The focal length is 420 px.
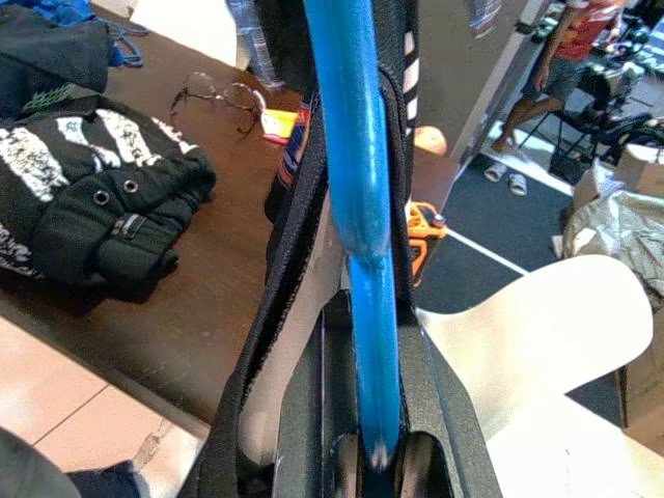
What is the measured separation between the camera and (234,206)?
52.0 cm

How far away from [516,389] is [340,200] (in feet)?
1.905

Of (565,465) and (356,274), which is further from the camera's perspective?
(565,465)

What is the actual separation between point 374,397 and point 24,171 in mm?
420

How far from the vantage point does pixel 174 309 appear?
0.381m

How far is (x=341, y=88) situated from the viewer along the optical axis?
60 mm

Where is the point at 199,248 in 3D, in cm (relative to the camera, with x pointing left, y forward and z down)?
(14.1, 44.7, 0.5)

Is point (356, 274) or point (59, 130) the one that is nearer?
point (356, 274)

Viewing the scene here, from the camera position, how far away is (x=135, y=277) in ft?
1.255

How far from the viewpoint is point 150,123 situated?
51.5cm

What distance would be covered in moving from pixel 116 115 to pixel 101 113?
1.7cm

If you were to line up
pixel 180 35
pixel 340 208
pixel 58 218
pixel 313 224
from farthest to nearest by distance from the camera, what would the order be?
pixel 180 35 → pixel 58 218 → pixel 313 224 → pixel 340 208

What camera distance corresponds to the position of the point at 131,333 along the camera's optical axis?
0.353 m

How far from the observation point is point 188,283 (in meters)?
0.407

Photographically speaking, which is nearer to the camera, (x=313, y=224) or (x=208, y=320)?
(x=313, y=224)

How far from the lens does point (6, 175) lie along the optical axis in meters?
0.358

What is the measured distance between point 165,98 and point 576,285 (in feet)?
2.309

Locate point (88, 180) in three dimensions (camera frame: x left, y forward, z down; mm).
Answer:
(232, 396, -61)

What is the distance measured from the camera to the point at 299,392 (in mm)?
73

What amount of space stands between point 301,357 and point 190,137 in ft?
1.954

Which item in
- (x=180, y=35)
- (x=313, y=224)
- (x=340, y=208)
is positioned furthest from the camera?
(x=180, y=35)

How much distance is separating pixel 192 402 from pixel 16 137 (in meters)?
0.291

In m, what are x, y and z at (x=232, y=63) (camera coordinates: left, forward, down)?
(0.205, 0.865, -0.373)
